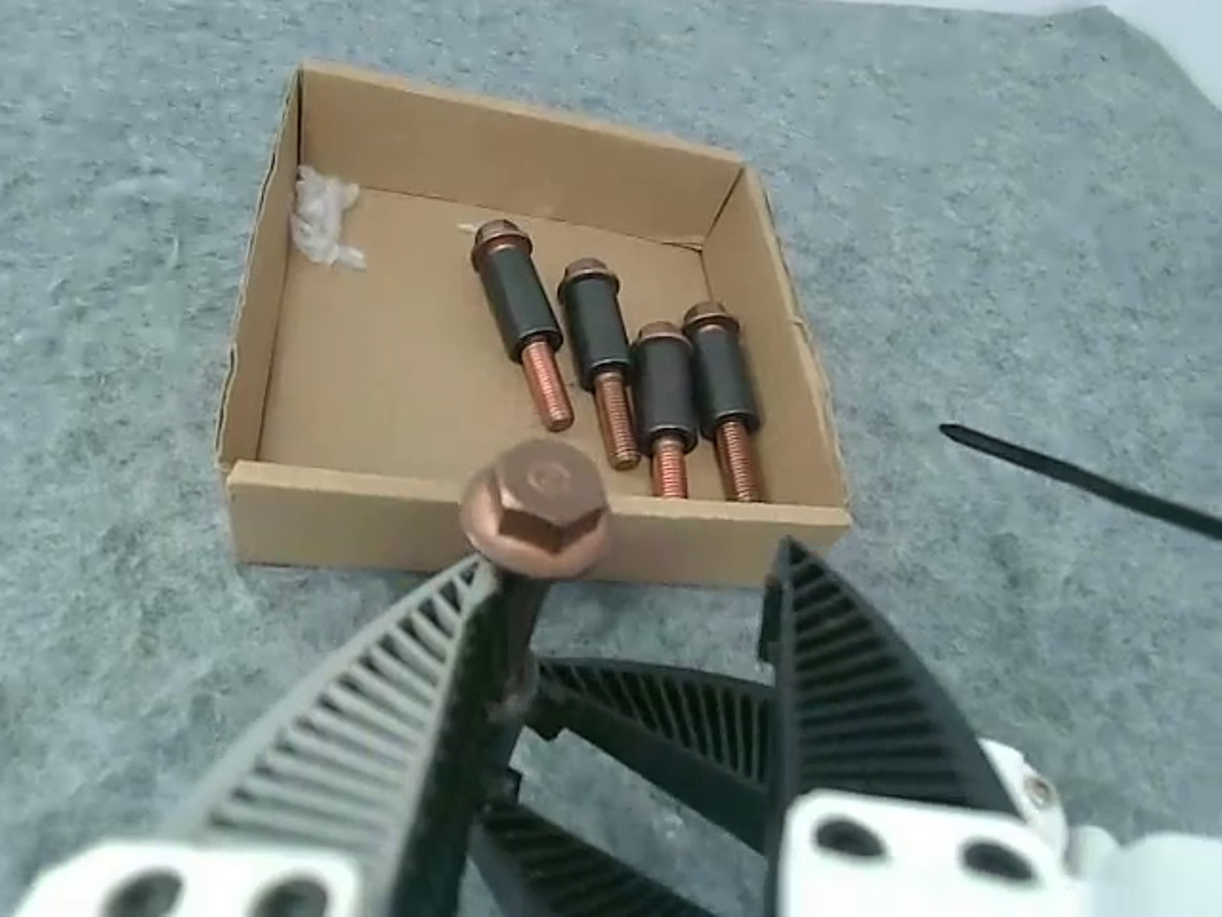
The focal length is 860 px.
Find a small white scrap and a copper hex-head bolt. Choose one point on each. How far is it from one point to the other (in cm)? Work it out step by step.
Small white scrap: at (319, 205), depth ≈ 27.1 cm
Copper hex-head bolt: at (531, 339), depth ≈ 26.6 cm
Offset in the image plane ≈ 7.9 cm
Depth offset = 27.1 − 26.6 = 0.5 cm
Total distance = √(offset in the image plane² + depth offset²) = √(7.9² + 0.5²) = 7.9 cm
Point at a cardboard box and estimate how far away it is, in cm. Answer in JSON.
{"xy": [375, 390], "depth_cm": 25.1}
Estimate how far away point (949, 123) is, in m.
0.461
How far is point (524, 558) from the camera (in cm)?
10.7
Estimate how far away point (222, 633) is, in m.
0.200
